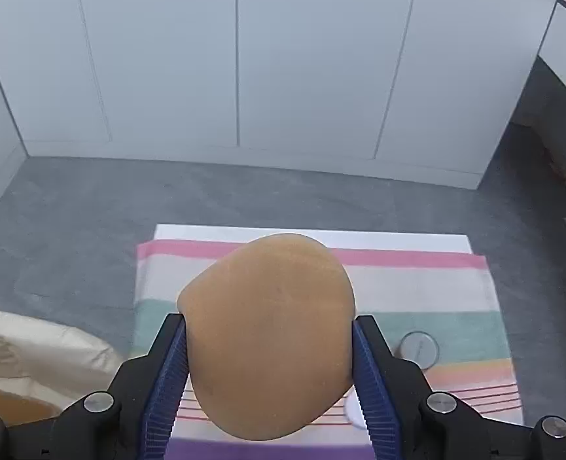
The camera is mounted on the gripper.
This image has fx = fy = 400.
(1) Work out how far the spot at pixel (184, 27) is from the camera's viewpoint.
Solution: approx. 1.01 metres
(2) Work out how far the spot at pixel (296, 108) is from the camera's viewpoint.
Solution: approx. 1.22 metres
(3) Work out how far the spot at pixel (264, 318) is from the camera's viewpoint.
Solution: approx. 0.11 metres
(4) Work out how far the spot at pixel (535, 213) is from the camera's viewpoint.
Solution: approx. 1.38 metres
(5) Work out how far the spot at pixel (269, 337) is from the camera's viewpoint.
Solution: approx. 0.11 metres
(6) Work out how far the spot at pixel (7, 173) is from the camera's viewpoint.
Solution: approx. 1.28 metres
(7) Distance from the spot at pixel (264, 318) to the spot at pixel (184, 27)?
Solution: approx. 1.12 metres
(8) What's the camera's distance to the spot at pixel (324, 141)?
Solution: approx. 1.32 metres
